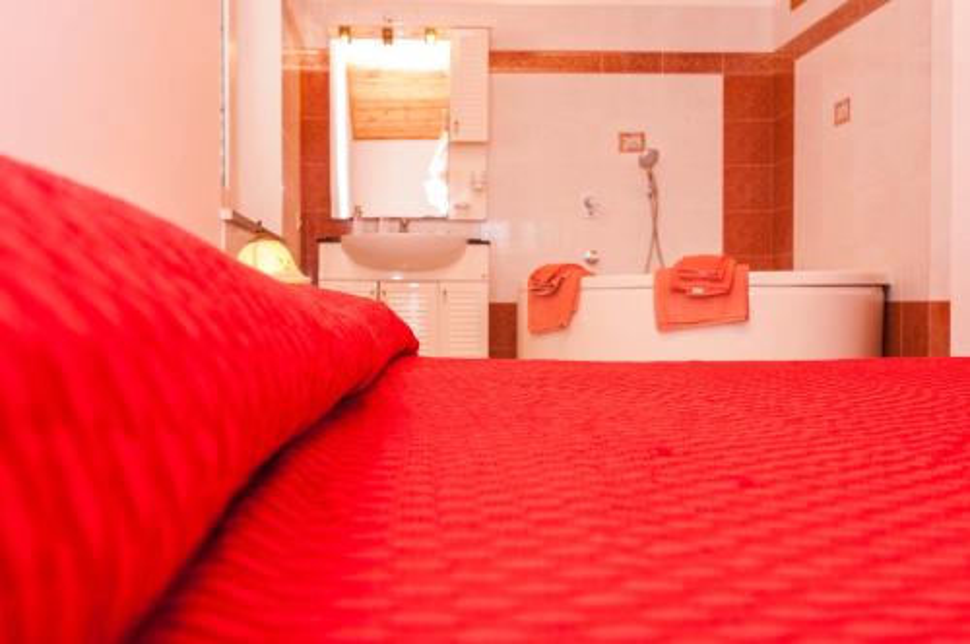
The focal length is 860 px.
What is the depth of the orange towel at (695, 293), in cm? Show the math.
Endpoints: (653, 293), (749, 293)
Real size: about 38.0 cm
Size in pixels = 749 - 653 = 96 px
Depth = focal length * real size / size in pixels = 860 * 38.0 / 96 = 340.4 cm
